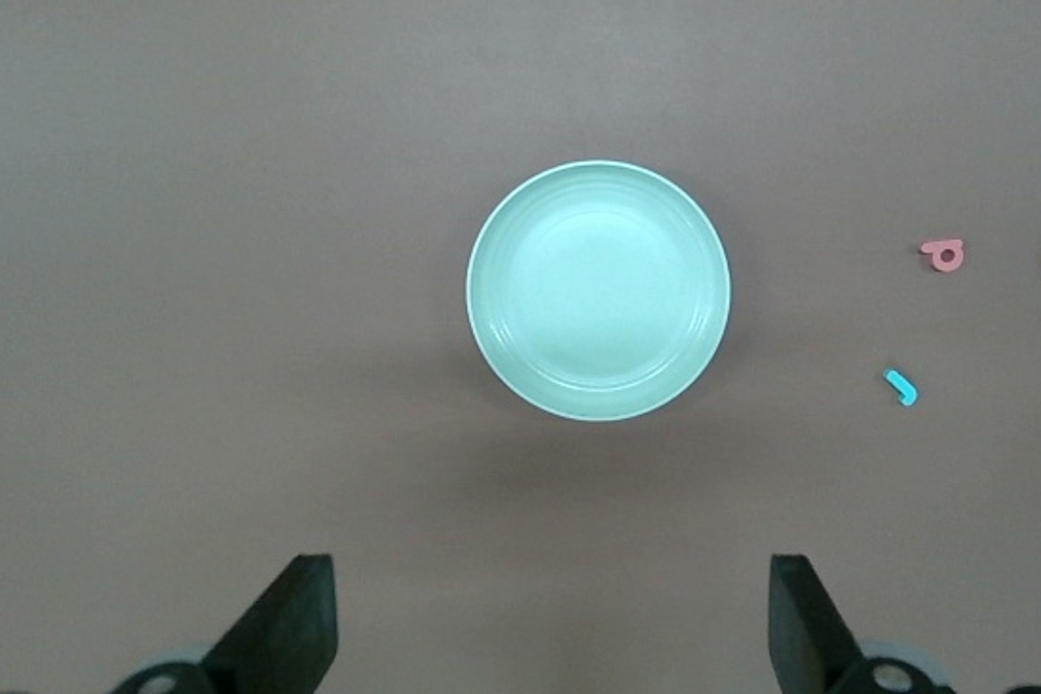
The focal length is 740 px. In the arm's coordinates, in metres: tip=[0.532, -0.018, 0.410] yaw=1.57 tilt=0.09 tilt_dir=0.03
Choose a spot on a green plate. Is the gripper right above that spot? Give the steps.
Green plate: at (597, 269)
Going straight down, the gripper lands at: (585, 276)
Error right in the picture ~ 0.009 m
Error up in the picture ~ 0.006 m
Picture right, in the arm's axes = (cos(yaw), sin(yaw)) = (cos(1.57), sin(1.57)) = (0.001, 1.000)
Picture up, in the arm's axes = (-sin(yaw), cos(yaw)) = (-1.000, 0.001)
Move = error right * picture right + error up * picture up = 0.009 * (0.001, 1.000) + 0.006 * (-1.000, 0.001) = (-0.006, 0.009) m
New position = tip + move = (0.532, -0.018) + (-0.006, 0.009) = (0.526, -0.009) m
Length of the move = sqrt((-0.006)**2 + 0.009**2) = 0.011 m
Lined up (within 0.02 m)? 0.011 < 0.02, so yes
